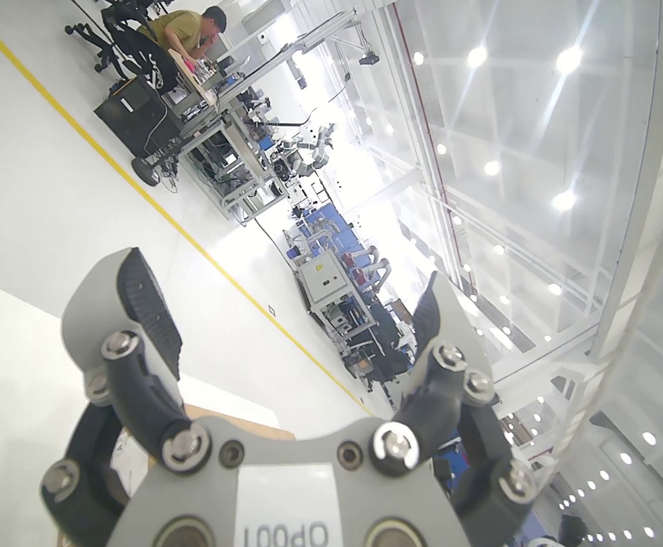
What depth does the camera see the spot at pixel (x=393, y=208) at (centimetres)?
approximately 729.2 centimetres
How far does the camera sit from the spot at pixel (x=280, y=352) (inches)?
approximately 111.6 inches
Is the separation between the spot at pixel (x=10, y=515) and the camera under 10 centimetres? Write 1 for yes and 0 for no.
0
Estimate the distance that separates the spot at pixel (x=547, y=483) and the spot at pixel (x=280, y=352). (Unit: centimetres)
approximately 722.4 centimetres
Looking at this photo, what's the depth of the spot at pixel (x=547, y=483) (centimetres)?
approximately 632.8 centimetres
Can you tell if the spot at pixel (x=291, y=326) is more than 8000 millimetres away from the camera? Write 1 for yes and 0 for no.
0
